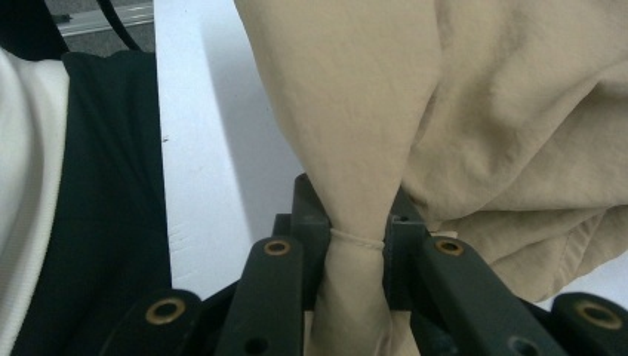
What distance is the spot at <399, 232> from the camera at? Answer in cm. Roughly is fine. Return JSON. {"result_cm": 8}
I wonder if the spot at <296, 205> is further away from the camera than the spot at <176, 241>. Return JSON. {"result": false}
the depth at the spot at <504, 335>? Answer in cm. Roughly is fine. Return JSON. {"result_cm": 5}
Pick the nearer of the spot at <58, 211> and the spot at <452, 37>. Return JSON. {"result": "spot at <452, 37>"}
Please compute the straight-line distance between the spot at <452, 37> and the spot at <58, 211>. Answer in cm. Roughly is fine. Return JSON. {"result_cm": 25}
